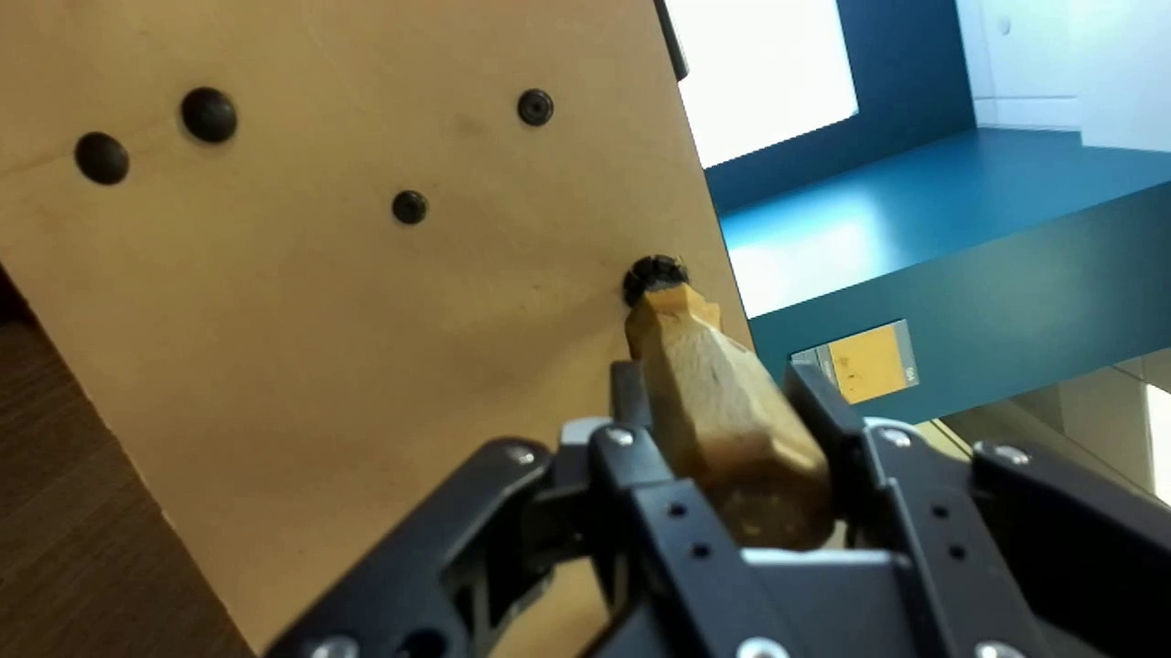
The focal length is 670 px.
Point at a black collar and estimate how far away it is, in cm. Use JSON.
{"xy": [645, 277], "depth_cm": 28.8}
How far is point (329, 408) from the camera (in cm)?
31.9
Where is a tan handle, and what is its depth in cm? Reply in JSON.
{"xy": [735, 420], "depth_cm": 13.4}
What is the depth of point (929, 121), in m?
3.461
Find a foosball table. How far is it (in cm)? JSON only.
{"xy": [366, 366], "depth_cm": 31.1}
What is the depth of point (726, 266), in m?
0.294
